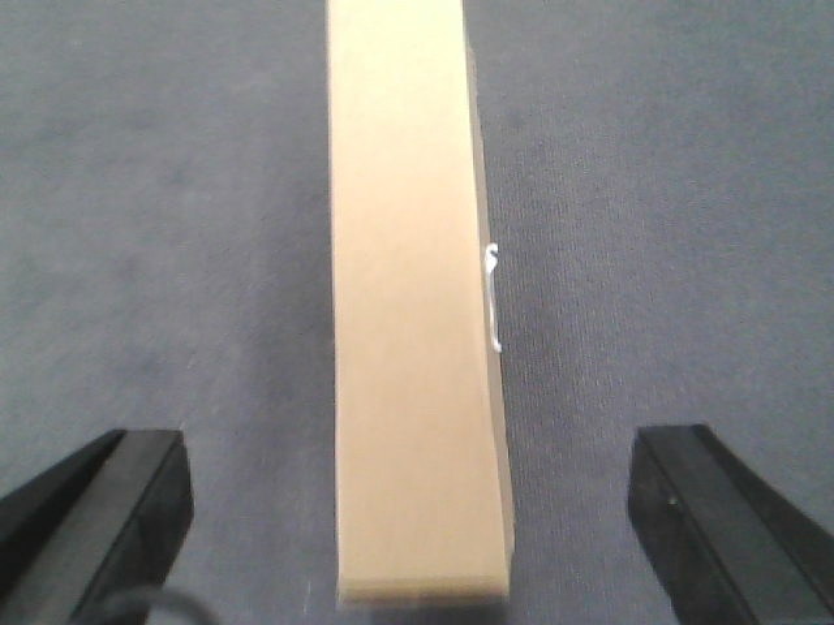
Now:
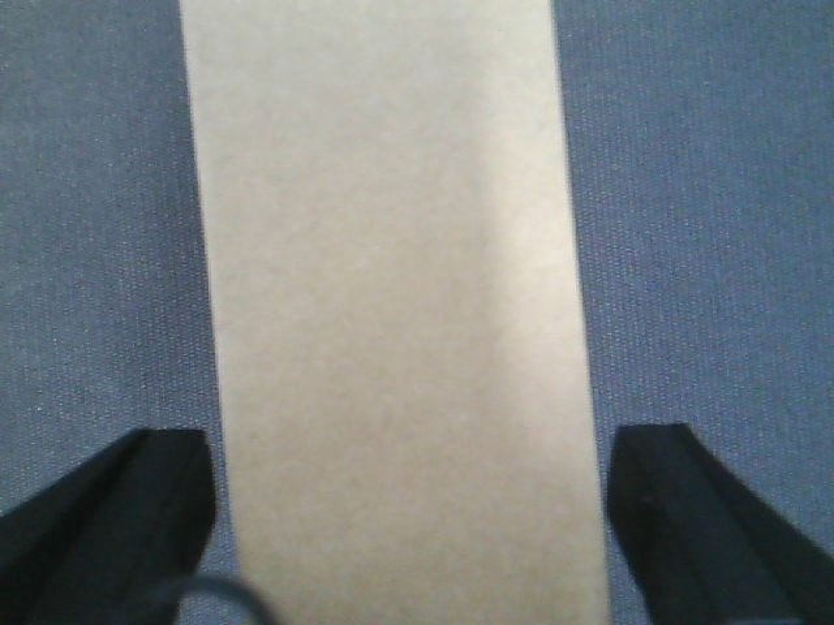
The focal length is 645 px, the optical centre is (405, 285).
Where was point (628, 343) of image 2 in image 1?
[575, 333]
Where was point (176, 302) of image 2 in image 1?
[283, 299]
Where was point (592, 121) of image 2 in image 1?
[549, 194]
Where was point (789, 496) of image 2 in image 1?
hidden
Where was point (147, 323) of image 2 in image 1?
[264, 312]
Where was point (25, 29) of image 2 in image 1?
[210, 139]
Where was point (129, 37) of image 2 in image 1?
[271, 144]
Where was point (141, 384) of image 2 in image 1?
[256, 351]
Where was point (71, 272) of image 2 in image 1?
[221, 279]
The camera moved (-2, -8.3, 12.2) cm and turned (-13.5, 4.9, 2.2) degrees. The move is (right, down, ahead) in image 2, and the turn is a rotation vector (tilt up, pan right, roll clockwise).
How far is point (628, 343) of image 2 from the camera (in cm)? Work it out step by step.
Match in image 1: (575, 333)
Lens distortion: small
Without the rotation = (575, 333) rotated by (13.5, -4.9, -2.2) degrees = (517, 175)
Disparity in y = 175 - 343 = -168 px
Pixels from centre = 175 - 285 = -110 px
Depth = (focal length * move down - pixels from centre * move ahead) / disparity = (645 * (-8.3) - (-110) * 12.2) / (-168) = (-5353.5 - (-1342)) / (-168) = -4011.5 / (-168) = 23.9 cm
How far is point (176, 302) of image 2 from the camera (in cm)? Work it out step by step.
Match in image 1: (283, 299)
Lens distortion: small
Without the rotation = (283, 299) rotated by (13.5, -4.9, -2.2) degrees = (219, 150)
Disparity in y = 150 - 302 = -152 px
Pixels from centre = 150 - 285 = -135 px
Depth = (focal length * move down - pixels from centre * move ahead) / disparity = (645 * (-8.3) - (-135) * 12.2) / (-152) = (-5353.5 - (-1647)) / (-152) = -3706.5 / (-152) = 24.4 cm
